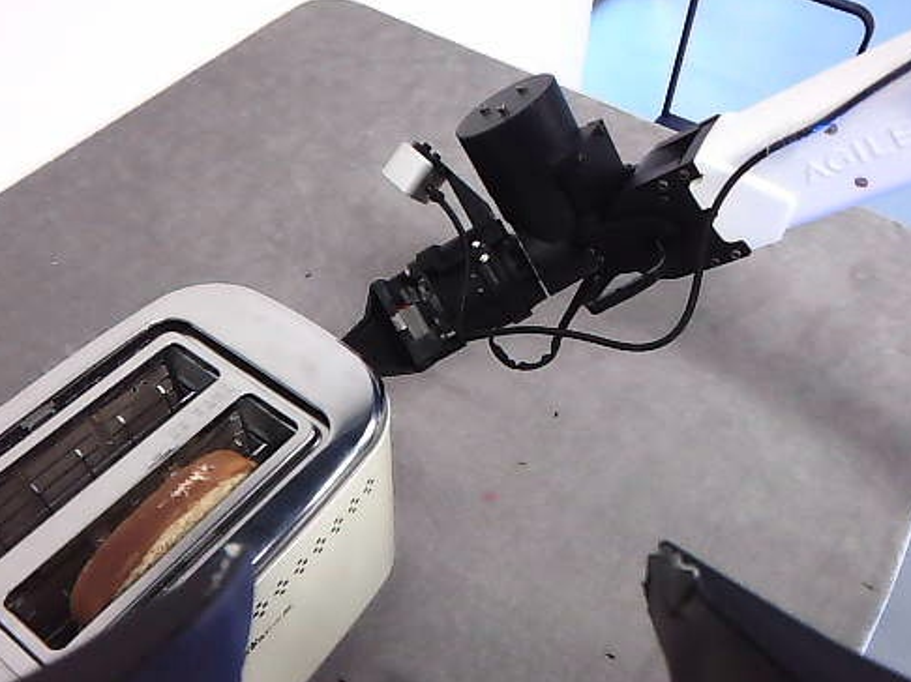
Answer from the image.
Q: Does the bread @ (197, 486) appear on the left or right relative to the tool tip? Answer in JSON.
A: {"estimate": "left"}
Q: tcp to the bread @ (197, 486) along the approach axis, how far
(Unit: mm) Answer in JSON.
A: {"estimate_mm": 236}
